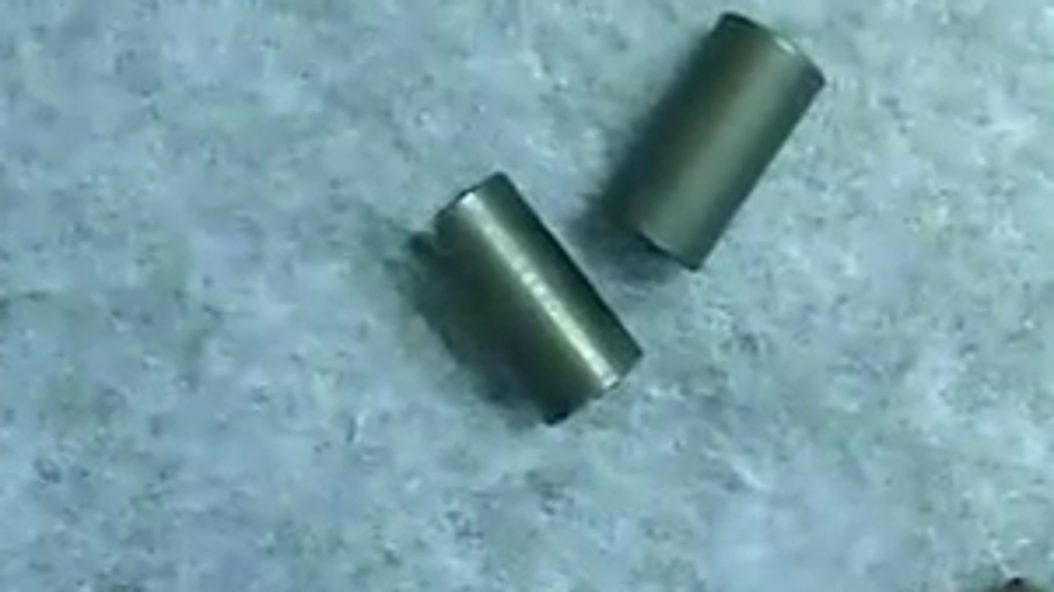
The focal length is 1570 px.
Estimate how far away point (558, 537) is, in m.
0.24
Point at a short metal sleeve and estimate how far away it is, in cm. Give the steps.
Pixel: (747, 85)
Edge pixels: (645, 236), (779, 39)
Apparent size = sqrt((779 - 645)**2 + (236 - 39)**2) = 238 px
Real size ~ 3.4 cm
Distance = focal length * real size / apparent size = 1570 * 3.4 / 238 = 22.4 cm
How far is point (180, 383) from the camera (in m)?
0.24
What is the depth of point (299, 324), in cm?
23.6
